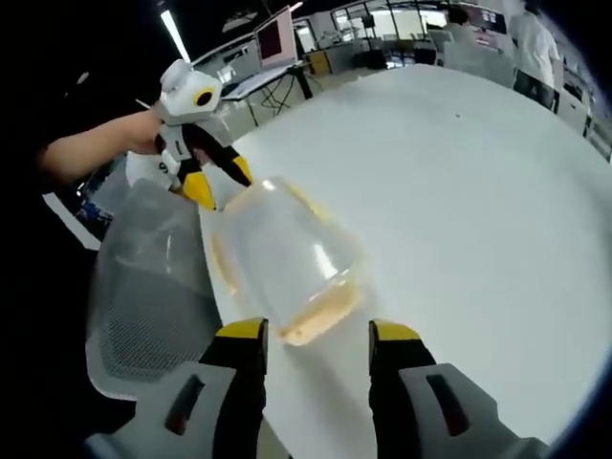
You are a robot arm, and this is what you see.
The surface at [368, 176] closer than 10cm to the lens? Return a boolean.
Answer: False
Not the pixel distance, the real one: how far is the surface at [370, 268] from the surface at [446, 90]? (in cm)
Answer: 63.9cm
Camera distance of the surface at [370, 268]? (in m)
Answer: 0.211m
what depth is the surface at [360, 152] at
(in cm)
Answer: 33.4cm
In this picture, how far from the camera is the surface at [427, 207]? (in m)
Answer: 0.227m
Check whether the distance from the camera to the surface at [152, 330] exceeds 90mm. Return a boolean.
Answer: True
